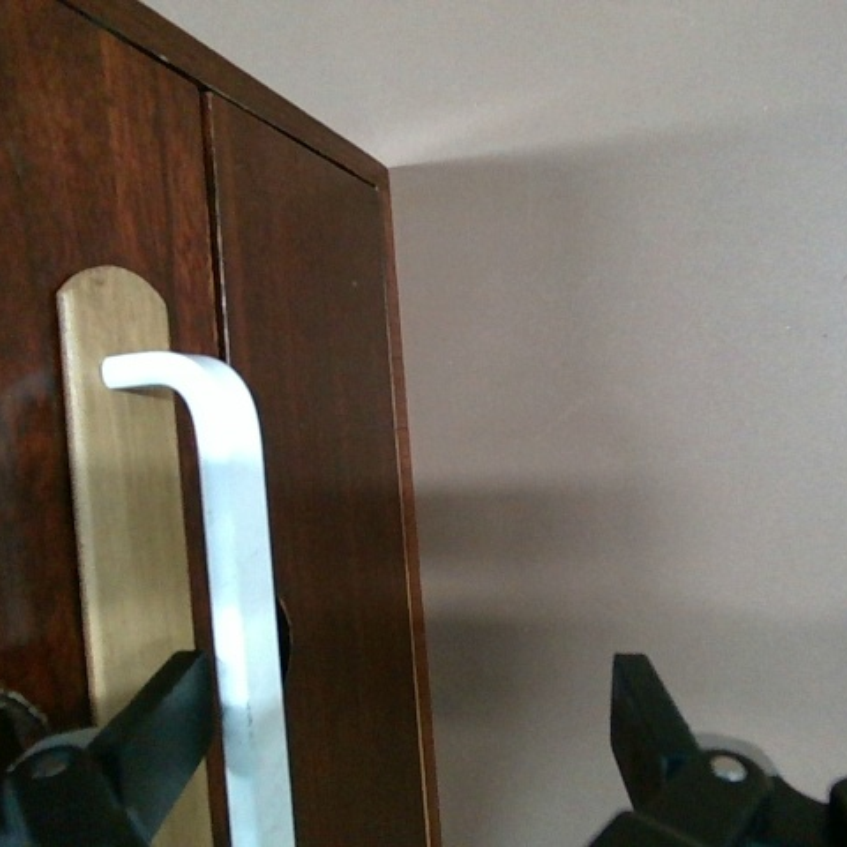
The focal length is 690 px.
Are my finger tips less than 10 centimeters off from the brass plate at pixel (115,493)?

yes

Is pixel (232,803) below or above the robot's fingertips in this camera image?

below

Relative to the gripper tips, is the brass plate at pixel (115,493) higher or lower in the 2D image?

higher

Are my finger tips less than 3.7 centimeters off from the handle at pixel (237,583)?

no

